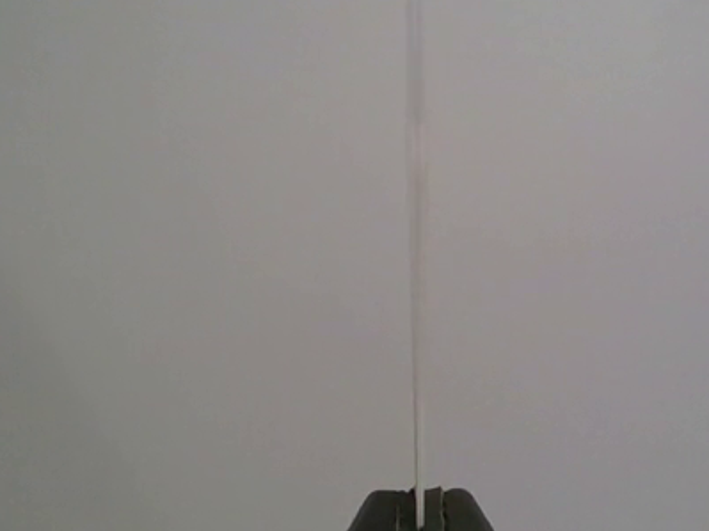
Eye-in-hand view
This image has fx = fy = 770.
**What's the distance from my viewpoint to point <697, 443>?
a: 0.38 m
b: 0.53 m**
b

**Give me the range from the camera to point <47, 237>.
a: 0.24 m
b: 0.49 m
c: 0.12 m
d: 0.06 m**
b

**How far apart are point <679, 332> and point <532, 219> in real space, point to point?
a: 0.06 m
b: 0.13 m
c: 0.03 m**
b

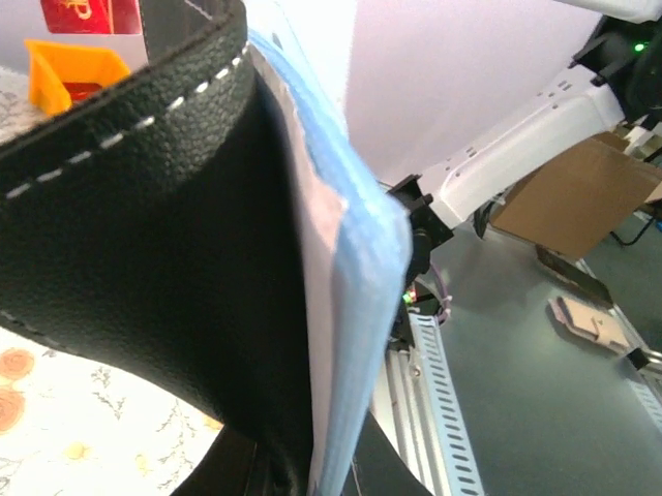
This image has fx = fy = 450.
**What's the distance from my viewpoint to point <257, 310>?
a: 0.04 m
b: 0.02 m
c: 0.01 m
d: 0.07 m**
d

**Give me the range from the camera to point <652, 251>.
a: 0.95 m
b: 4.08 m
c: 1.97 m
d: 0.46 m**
b

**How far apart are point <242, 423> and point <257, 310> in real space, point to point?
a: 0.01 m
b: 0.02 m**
b

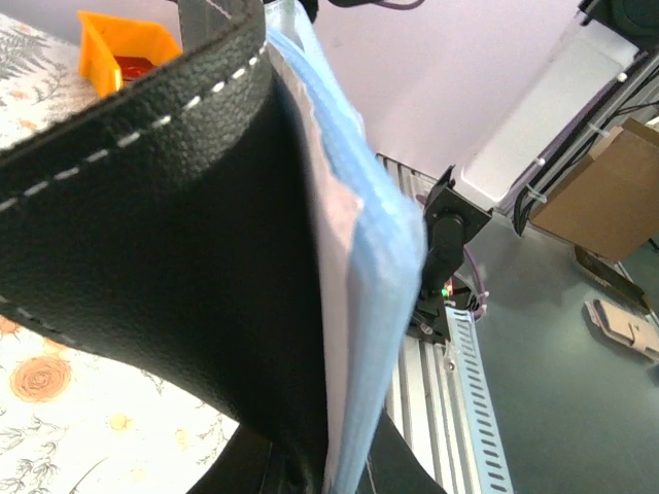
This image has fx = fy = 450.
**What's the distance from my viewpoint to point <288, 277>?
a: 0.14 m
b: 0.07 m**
b

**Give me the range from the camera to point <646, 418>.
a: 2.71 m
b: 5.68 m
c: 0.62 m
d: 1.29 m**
c

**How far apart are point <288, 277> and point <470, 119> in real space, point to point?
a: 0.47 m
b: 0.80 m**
b

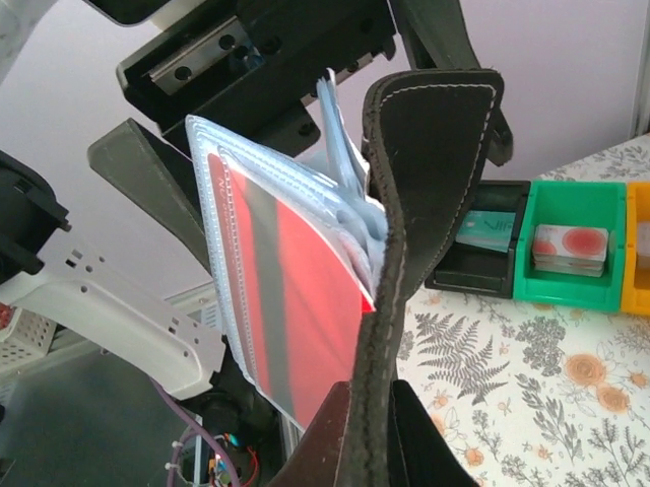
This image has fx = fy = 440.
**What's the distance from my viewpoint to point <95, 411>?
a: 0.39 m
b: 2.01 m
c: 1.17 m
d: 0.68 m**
d

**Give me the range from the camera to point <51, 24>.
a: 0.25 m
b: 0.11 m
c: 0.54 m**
c

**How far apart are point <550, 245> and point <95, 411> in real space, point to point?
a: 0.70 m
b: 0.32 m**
a

